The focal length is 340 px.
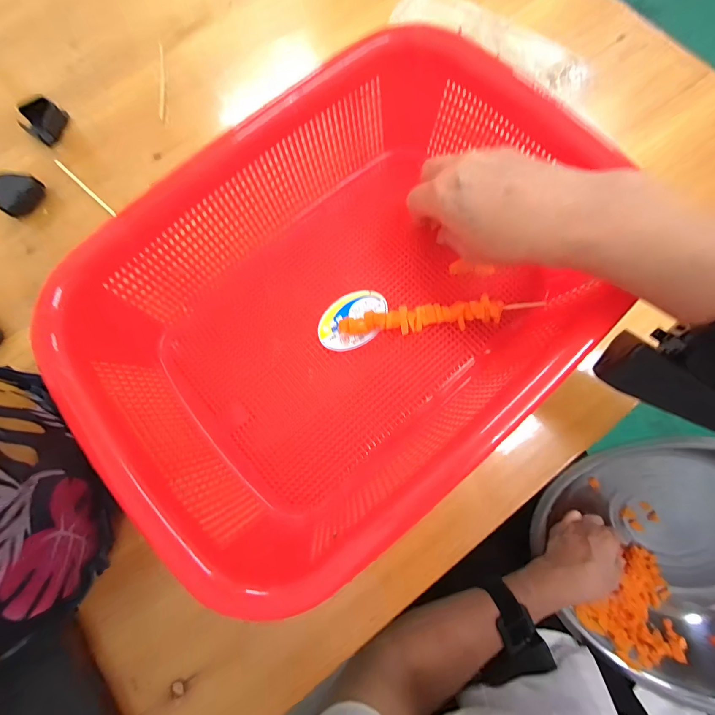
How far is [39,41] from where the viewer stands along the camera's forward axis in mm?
355

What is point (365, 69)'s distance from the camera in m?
0.227

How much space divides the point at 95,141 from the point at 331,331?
0.997 feet

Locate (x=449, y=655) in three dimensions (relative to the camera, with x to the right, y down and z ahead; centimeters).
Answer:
(8.7, 28.2, 32.1)

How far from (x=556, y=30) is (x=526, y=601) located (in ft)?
1.886

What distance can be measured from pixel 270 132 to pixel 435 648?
1.498ft

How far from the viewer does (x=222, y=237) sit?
25.8 centimetres

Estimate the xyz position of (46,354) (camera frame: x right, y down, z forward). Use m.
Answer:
(-0.173, -0.002, 0.188)

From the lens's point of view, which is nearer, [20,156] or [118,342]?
[118,342]

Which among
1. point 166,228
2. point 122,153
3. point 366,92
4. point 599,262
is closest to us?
point 599,262

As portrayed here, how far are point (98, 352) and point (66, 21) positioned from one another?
41.5 cm

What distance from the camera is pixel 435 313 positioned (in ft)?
0.816

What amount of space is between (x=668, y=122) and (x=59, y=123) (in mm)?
571

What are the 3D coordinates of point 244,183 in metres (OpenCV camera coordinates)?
(-0.080, -0.123, 0.239)

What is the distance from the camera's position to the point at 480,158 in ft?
0.637

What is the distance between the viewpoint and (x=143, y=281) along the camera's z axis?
0.235m

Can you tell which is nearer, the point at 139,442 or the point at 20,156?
the point at 139,442

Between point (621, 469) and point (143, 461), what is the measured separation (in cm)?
56.6

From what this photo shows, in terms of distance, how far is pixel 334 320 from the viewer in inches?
10.32

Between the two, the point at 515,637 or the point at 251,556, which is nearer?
the point at 251,556

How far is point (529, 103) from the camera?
8.52 inches

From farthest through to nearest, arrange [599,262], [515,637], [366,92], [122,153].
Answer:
1. [515,637]
2. [122,153]
3. [366,92]
4. [599,262]

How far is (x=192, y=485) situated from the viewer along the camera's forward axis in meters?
0.206
